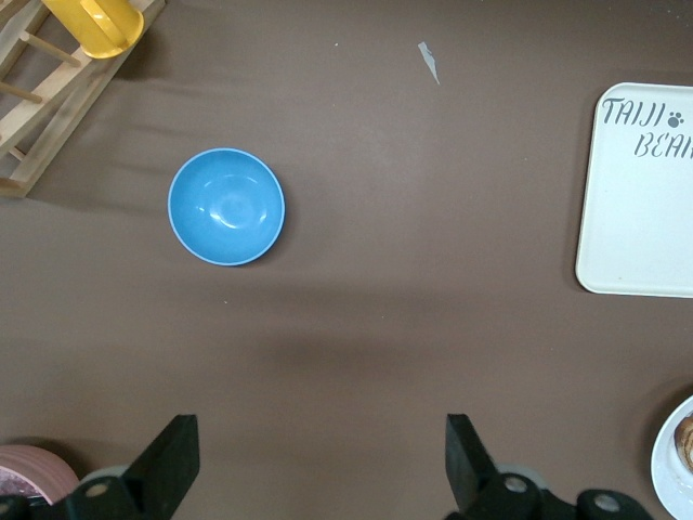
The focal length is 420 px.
Operator: Suppose you drive the end effector forward by 8 inches. Would you still come up short of the blue bowl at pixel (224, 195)?
Robot: yes
Operator: For alignment with the blue bowl, how much vertical motion in the tool frame does the gripper need, in inches?
Robot: up: 4.6
Operator: The gripper needs to line up with the blue bowl; what side-to-side move does that take, in inches?
Robot: left: 5.7
